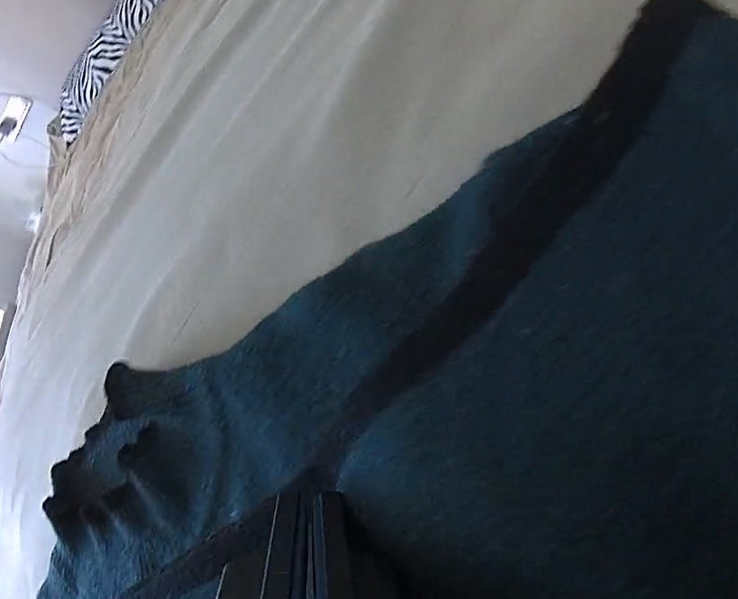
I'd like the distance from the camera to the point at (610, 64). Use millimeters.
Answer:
118 mm
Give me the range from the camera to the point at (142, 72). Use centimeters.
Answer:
76.9 cm
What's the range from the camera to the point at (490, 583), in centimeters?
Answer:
9.1 cm
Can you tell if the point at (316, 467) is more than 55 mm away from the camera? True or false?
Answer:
true
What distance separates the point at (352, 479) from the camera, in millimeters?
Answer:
124 mm
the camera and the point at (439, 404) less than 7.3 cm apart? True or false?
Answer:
false
